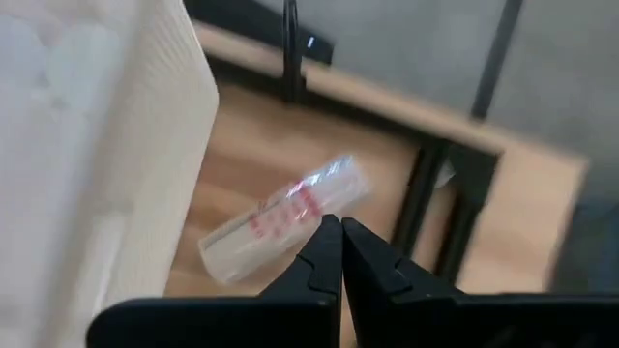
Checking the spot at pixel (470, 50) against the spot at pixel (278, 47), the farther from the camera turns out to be the spot at pixel (470, 50).
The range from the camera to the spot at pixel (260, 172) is 30.4 cm.
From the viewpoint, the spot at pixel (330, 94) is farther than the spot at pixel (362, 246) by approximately 22.3 cm.
